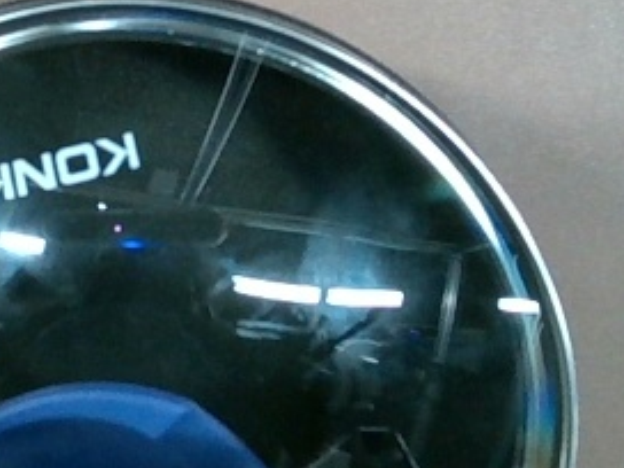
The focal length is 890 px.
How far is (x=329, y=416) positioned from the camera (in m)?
0.200

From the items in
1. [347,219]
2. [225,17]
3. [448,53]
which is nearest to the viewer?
[225,17]

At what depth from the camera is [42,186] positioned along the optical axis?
0.172 meters

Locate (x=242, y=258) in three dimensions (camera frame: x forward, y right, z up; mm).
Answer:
(188, -15, -5)

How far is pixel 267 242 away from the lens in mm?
187

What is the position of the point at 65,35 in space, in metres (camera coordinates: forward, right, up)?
(0.158, -0.046, 0.037)

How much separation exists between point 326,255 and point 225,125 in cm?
3.4

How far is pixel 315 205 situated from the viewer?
0.183 m

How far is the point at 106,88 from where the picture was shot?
0.170 metres

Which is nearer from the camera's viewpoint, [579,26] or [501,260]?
[501,260]

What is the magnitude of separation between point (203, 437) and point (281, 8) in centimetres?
14.5

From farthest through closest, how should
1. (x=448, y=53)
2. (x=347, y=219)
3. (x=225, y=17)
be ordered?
(x=448, y=53) → (x=347, y=219) → (x=225, y=17)

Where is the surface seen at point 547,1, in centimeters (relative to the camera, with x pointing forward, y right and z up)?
(25.1, 6.3, 6.4)

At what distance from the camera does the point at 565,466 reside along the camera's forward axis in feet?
0.616

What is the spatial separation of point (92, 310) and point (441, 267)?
7.2 centimetres

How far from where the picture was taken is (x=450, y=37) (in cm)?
25.0

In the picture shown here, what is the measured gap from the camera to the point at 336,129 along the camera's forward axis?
6.76 inches

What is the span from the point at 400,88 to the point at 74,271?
76 mm

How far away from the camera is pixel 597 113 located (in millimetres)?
261

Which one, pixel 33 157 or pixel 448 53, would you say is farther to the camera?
pixel 448 53

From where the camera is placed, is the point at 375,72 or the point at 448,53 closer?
the point at 375,72

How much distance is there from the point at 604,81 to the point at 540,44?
0.021 meters

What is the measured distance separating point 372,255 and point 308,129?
29 millimetres
